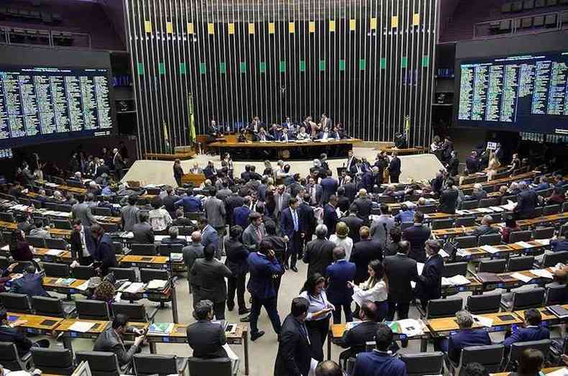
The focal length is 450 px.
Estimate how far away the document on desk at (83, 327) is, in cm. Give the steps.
Endpoints: (68, 328), (95, 323)
Physical size ≈ 31.9 cm
Size in pixels = √((95 - 68)² + (328 - 323)²) = 27 px
Depth = focal length · physical size / size in pixels = 450 · 31.9 / 27 = 531.7 cm
